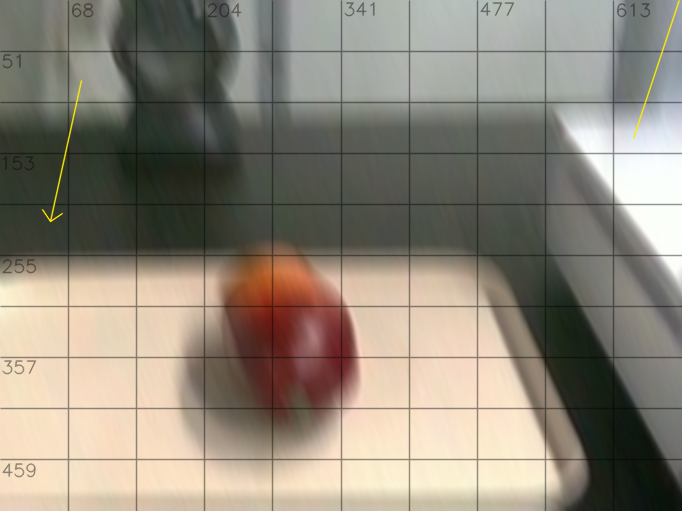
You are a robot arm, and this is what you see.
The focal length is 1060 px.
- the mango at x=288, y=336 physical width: 2.3 in.
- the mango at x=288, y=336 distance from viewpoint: 18.7 in.
